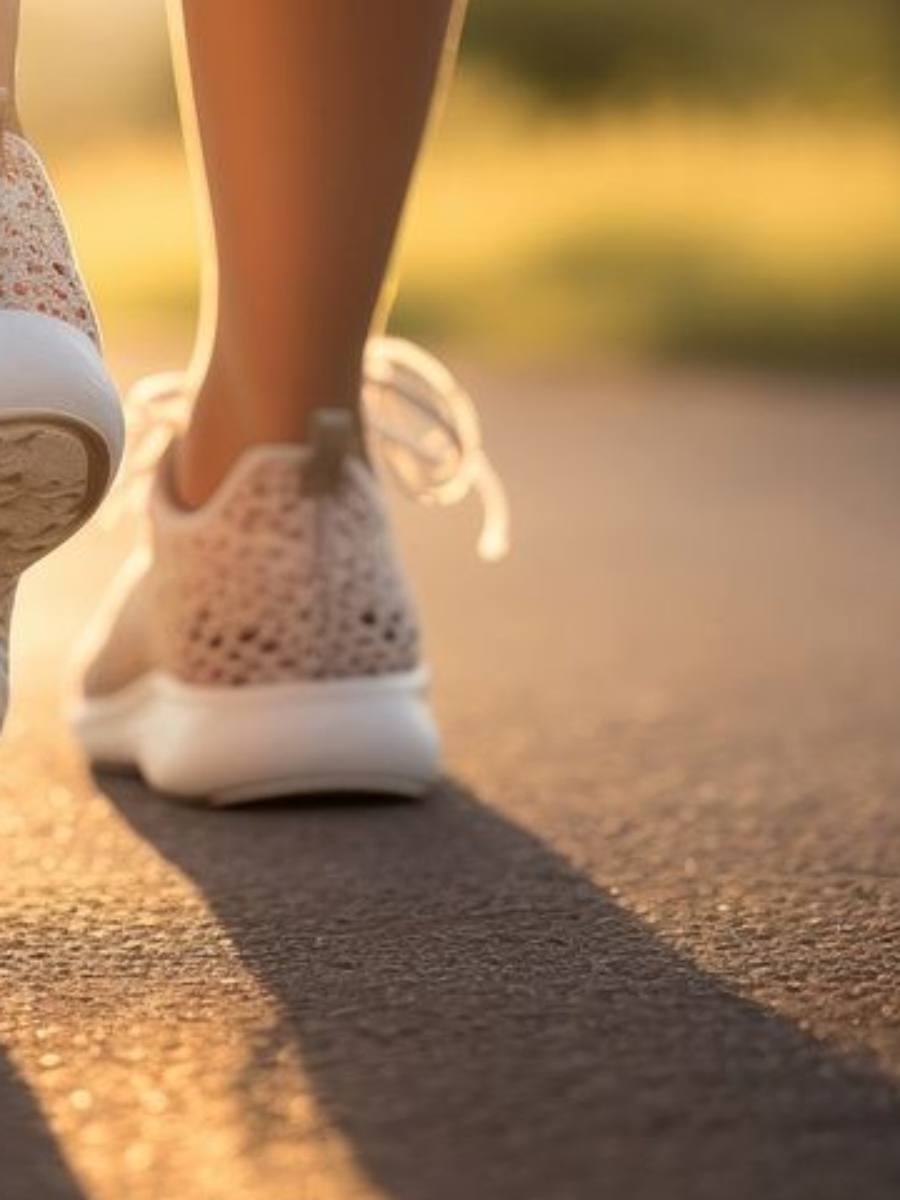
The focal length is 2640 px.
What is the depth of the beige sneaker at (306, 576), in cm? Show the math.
Edge pixels: (376, 337), (376, 798)
True span across the view ≈ 29.9 cm
Span in pixels = 798 − 337 = 461 px
Distance = focal length × true span ÷ span in pixels = 2640 × 29.9 ÷ 461 = 171.2 cm
